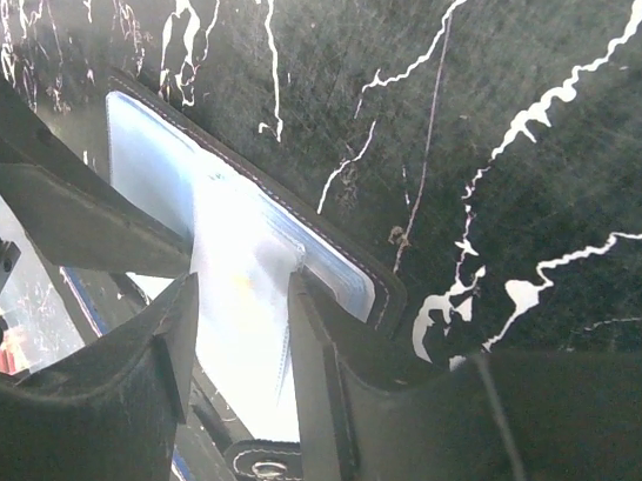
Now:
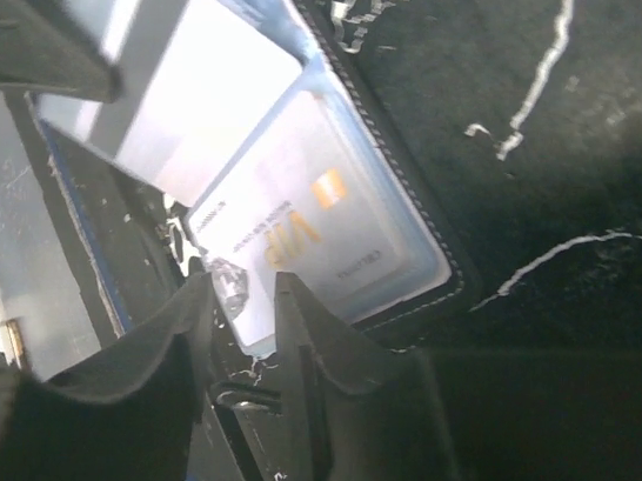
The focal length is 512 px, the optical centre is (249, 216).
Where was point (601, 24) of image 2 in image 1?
[285, 36]
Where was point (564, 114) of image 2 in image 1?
[293, 97]
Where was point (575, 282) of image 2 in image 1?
[341, 208]
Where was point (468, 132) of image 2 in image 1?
[259, 130]
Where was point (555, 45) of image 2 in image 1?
[273, 57]
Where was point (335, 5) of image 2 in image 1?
[175, 77]
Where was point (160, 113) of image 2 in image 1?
hidden
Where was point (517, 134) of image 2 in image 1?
[279, 121]
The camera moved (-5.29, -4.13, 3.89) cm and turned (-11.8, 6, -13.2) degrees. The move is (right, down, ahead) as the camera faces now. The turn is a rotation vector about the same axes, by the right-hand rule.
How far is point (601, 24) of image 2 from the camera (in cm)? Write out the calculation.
Same point in image 1: (285, 36)
Lens distortion: small
With the camera's turn undone = (285, 36) rotated by (11.8, -6, 13.2) degrees = (289, -83)
Disparity in x = 289 - 601 = -312 px
Pixels from centre = 289 - 249 = 40 px
Depth = (focal length × move right - pixels from centre × move ahead) / disparity = (512 × (-5.29) - 40 × 3.89) / (-312) = (-2708.48 - 155.6) / (-312) = -2864.08 / (-312) = 9.2 cm
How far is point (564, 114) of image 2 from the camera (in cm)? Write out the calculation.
Same point in image 1: (293, 97)
Lens distortion: small
With the camera's turn undone = (293, 97) rotated by (11.8, -6, 13.2) degrees = (281, -11)
Disparity in x = 281 - 564 = -283 px
Pixels from centre = 281 - 249 = 32 px
Depth = (focal length × move right - pixels from centre × move ahead) / disparity = (512 × (-5.29) - 32 × 3.89) / (-283) = (-2708.48 - 124.48) / (-283) = -2832.96 / (-283) = 10.0 cm
